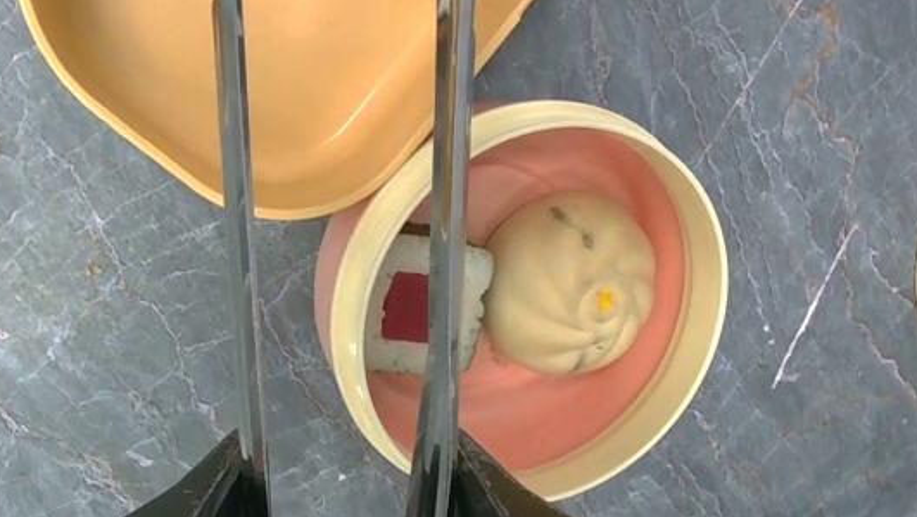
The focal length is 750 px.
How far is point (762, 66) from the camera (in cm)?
25.0
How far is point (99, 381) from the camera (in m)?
0.23
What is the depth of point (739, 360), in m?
0.29
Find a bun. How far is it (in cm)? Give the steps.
Pixel: (563, 286)
Edges: (568, 191), (568, 372)
Size in pixels = 372 - 191 = 181 px
True size ≈ 5.5 cm
Depth = focal length × true size / size in pixels = 750 × 5.5 / 181 = 22.8 cm
